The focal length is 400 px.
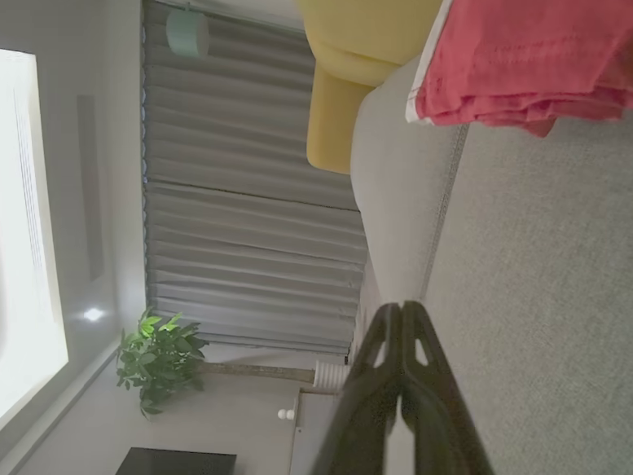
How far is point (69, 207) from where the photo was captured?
3.444m

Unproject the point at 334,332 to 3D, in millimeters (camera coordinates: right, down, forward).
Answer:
(182, 1004, 4196)

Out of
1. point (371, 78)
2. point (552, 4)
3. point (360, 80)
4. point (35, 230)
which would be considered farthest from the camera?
point (35, 230)

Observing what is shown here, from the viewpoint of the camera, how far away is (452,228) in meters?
0.361

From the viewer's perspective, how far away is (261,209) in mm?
3905

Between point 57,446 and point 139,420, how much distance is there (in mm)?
512

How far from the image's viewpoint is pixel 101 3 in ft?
11.403

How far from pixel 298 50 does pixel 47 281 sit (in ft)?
8.293

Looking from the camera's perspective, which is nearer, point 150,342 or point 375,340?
point 375,340

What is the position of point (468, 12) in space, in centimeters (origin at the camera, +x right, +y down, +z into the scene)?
(6.8, -10.1, 18.0)

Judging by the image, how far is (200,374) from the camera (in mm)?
3637

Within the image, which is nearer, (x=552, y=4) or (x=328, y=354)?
(x=552, y=4)

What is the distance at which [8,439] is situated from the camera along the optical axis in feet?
9.398

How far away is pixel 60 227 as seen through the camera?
3356 millimetres

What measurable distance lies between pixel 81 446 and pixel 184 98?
275.6 centimetres

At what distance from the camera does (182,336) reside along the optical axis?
3473mm

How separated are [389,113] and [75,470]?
3.064 metres

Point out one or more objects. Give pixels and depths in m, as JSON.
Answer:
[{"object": "garment", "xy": [567, 39], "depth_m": 0.124}]
